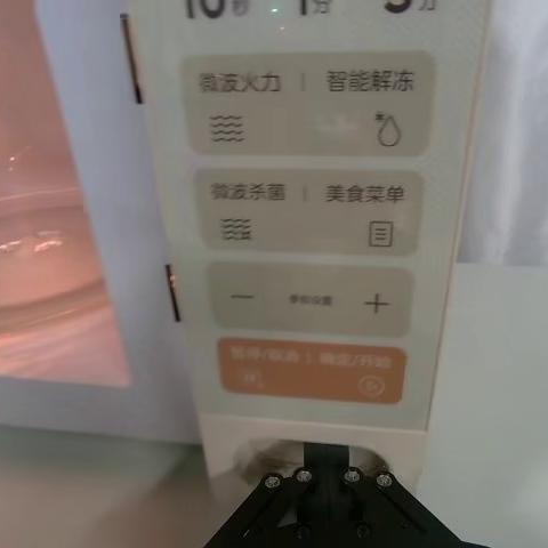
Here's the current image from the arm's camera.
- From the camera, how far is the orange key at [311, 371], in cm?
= 14.3
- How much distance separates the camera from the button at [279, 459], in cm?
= 16.6
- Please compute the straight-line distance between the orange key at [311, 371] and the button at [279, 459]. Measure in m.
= 0.046
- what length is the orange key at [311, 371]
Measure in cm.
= 5.9
